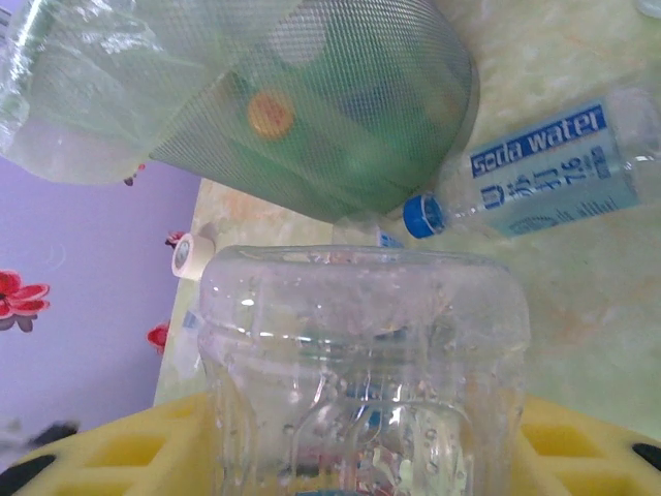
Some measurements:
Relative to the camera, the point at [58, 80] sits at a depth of 7.1 inches.
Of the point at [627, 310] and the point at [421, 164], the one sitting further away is the point at [421, 164].
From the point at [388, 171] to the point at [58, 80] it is 8.4 inches.
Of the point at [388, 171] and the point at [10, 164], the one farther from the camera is the point at [10, 164].
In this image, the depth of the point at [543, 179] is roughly 8.8 inches.
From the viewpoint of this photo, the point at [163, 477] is 2.3 inches away.
